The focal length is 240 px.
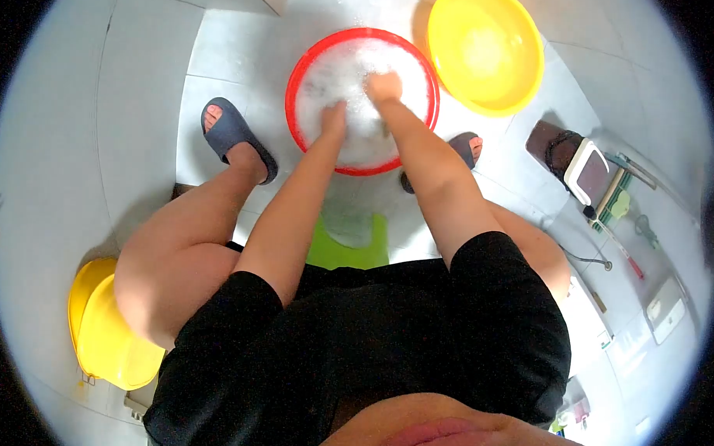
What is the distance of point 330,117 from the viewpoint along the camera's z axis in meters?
0.471

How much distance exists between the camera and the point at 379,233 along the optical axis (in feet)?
2.360

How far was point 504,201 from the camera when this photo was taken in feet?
2.830

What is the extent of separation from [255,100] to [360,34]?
0.314 m

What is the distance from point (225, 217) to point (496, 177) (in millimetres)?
882

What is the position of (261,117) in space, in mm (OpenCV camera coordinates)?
(-252, -280, 556)

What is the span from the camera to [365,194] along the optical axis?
776mm

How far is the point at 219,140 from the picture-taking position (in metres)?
0.525

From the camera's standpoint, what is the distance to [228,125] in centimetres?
51.8

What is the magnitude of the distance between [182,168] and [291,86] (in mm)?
435

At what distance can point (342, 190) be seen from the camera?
74.5 centimetres

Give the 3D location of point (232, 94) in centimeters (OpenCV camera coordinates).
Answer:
(-32.3, -33.2, 49.4)

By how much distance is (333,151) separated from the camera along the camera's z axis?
1.415 ft

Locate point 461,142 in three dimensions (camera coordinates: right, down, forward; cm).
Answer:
(32.5, -24.6, 66.3)

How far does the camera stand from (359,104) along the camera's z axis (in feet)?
1.666

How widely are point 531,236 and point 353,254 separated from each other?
0.434m
